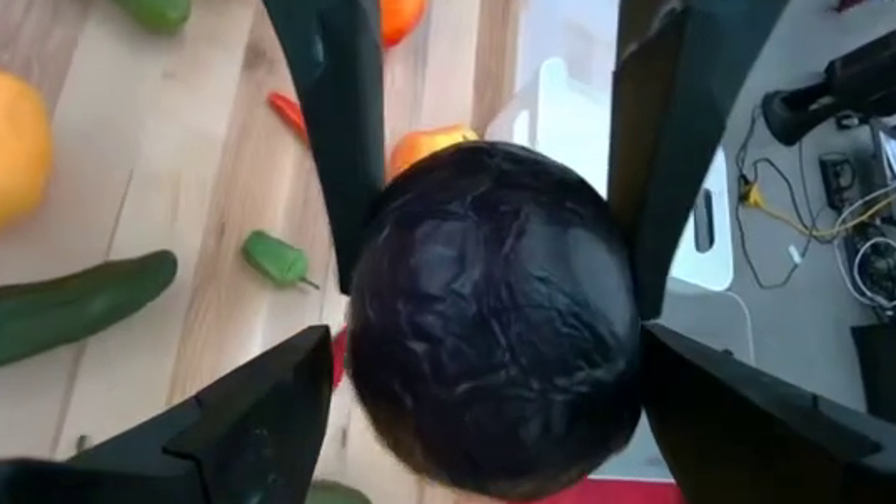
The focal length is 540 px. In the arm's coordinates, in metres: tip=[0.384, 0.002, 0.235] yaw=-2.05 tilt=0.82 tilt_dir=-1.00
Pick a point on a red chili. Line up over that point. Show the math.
Red chili: at (277, 99)
Spot straight below the gripper: (486, 350)
Offset right in the picture ≈ -0.009 m
Offset up in the picture ≈ 0.194 m
Picture right, in the arm's axes = (cos(yaw), sin(yaw)) = (cos(-2.05), sin(-2.05)) = (-0.461, -0.887)
Picture up, in the arm's axes = (-sin(yaw), cos(yaw)) = (0.887, -0.461)
Move = offset right × picture right + offset up × picture up = -0.009 × (-0.461, -0.887) + 0.194 × (0.887, -0.461) = (0.176, -0.081) m
Goal = tip + move = (0.384, 0.002) + (0.176, -0.081) = (0.560, -0.079) m
Distance to move = √(0.176² + (-0.081)²) = 0.194 m
Already lined up (within 0.02 m)? 0.194 ≥ 0.02, so no
